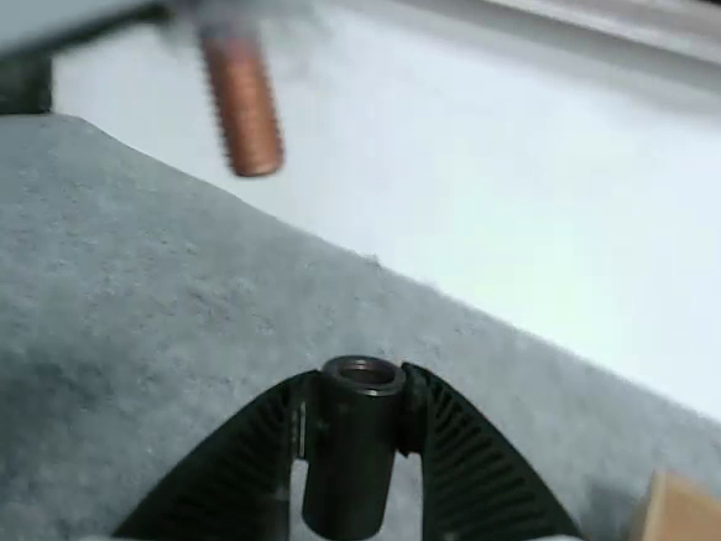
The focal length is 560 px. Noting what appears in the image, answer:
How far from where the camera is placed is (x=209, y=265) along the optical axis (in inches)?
17.61

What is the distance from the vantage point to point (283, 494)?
0.088 metres

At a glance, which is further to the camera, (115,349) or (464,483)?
(115,349)

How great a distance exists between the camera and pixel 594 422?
1.230ft

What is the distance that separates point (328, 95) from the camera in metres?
0.499

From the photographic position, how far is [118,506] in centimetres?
24.1

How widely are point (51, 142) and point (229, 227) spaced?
239 mm

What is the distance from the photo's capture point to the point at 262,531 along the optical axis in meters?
0.079

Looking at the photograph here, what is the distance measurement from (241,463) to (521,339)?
39.5cm

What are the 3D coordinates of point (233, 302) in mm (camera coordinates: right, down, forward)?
(-92, 23, 407)

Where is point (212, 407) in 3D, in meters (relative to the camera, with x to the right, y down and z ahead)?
(-0.080, 0.074, 0.307)

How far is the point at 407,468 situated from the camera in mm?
297

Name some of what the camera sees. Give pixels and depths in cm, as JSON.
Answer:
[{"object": "sleeve", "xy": [349, 463], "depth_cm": 11.5}]

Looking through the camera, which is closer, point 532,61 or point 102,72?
point 532,61

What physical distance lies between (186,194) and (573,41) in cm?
37.5

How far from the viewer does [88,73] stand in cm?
63.7

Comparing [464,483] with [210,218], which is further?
[210,218]

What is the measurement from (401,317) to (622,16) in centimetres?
25.7
